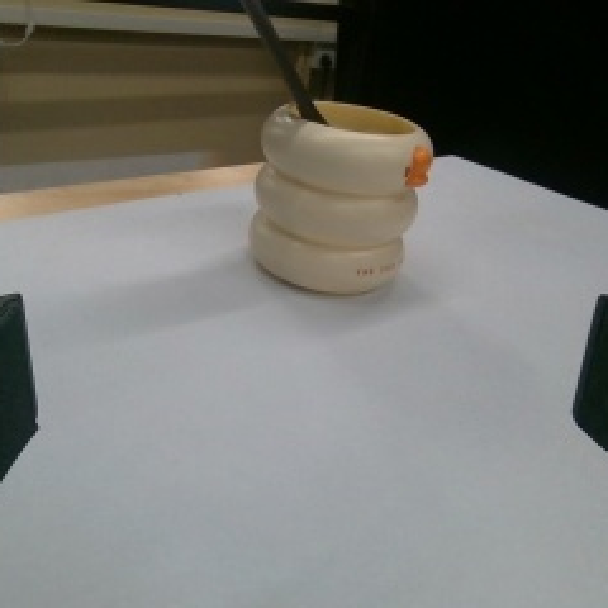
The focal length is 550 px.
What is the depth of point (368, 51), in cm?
150.3
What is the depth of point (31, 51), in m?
1.40
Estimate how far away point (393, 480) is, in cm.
22.3
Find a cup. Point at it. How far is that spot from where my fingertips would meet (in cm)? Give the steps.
Where the fingertips would meet: pixel (292, 340), depth ~ 11.4 cm
Cup: pixel (345, 171), depth ~ 30.0 cm
Forward = object depth - fingertip depth = 30.0 - 11.4 = 18.6 cm
Right of the fingertips ~ 4.5 cm
Down from the fingertips ~ -8.0 cm
Straight-line distance = sqrt(forward**2 + right**2 + down**2) = sqrt(18.6**2 + 4.5**2 + (-8.0)**2) = 20.7 cm
